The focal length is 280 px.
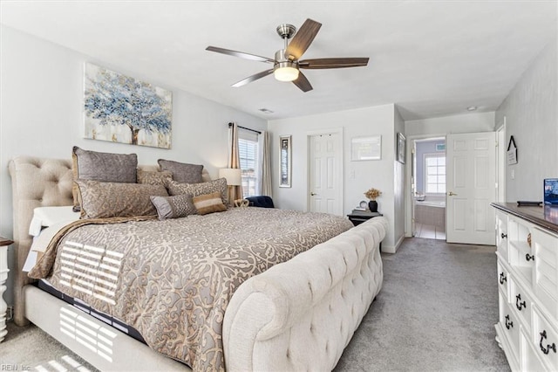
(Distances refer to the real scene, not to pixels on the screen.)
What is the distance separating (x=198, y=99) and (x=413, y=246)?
4389 mm

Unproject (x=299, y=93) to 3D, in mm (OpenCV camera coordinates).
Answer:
(298, -1336, 4012)

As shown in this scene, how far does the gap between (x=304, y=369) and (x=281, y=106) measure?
13.2ft

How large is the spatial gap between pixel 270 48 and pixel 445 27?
4.88 ft

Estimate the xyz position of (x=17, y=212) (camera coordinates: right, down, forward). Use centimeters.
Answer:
(-208, 21, 220)

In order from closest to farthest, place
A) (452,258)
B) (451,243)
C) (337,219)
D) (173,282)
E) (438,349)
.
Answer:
1. (173,282)
2. (438,349)
3. (337,219)
4. (452,258)
5. (451,243)

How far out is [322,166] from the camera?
5.32 metres

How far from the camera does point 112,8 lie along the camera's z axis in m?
2.04

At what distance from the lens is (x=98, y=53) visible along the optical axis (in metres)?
2.75

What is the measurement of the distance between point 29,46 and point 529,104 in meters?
5.01

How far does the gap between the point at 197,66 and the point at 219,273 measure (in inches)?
104

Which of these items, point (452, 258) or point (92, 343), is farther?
point (452, 258)

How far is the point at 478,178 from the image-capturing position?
16.9ft

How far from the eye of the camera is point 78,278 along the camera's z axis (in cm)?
167

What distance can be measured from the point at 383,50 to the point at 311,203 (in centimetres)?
325

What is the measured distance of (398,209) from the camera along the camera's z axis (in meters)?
4.92

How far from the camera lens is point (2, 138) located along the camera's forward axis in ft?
7.33

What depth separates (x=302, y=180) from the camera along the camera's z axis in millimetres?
5395

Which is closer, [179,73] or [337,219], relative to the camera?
[337,219]

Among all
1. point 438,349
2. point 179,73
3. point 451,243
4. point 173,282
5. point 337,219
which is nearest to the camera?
point 173,282

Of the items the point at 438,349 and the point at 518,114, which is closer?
the point at 438,349

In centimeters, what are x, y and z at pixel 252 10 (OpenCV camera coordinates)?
(-20, -129, 204)

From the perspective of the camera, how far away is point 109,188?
227 centimetres
